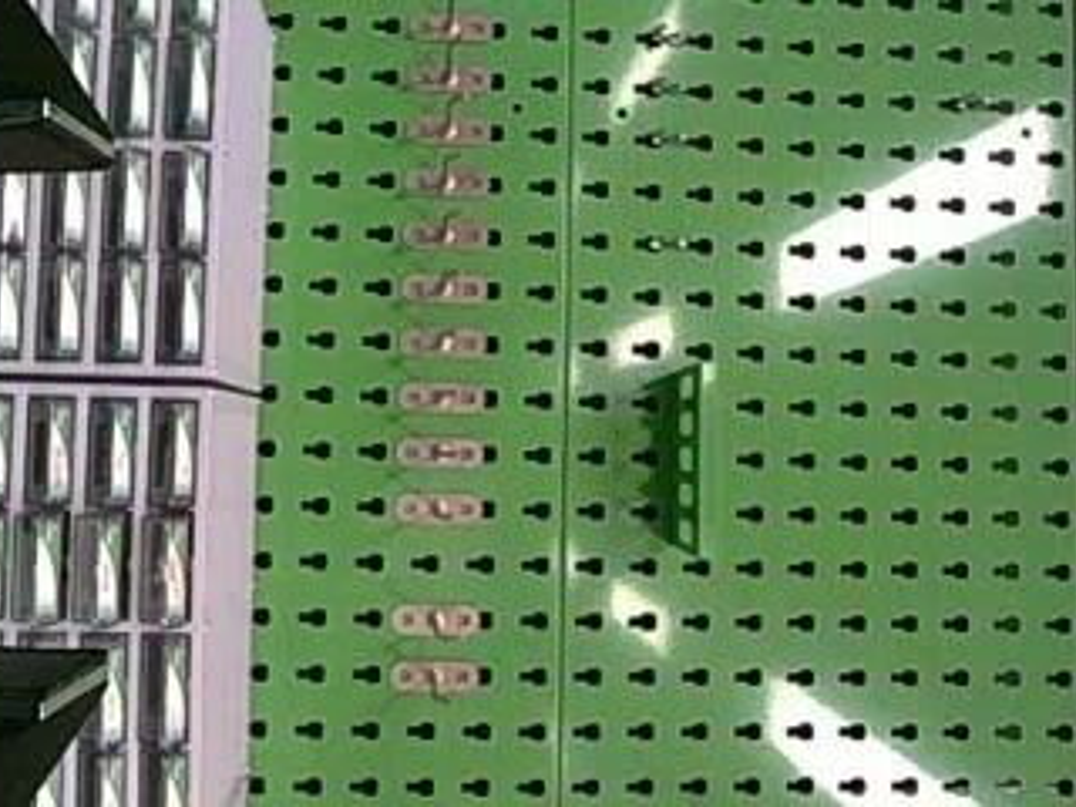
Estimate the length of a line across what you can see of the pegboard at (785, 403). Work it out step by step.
Real size ≈ 75.7 cm
Endpoints: (267, 403), (1074, 403)
Size in pixels = 1074 − 267 = 807 px
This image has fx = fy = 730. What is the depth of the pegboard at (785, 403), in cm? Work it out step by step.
Distance = focal length × real size ÷ size in pixels = 730 × 75.7 ÷ 807 = 68.5 cm
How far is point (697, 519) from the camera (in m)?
0.593
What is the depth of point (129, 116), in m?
0.509
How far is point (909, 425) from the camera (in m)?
0.675
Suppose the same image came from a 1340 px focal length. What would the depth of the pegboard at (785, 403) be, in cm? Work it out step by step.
Distance = focal length × real size ÷ size in pixels = 1340 × 75.7 ÷ 807 = 125.7 cm
